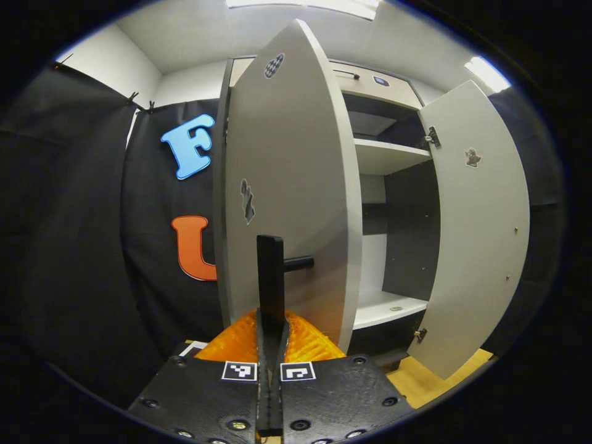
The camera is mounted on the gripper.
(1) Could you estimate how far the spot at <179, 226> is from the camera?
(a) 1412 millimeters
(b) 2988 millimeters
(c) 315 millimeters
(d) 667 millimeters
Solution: d
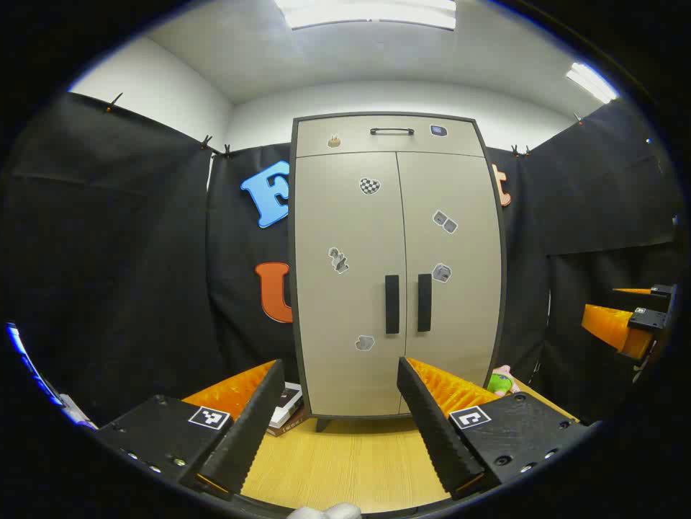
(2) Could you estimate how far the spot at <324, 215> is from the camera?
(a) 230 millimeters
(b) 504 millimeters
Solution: b
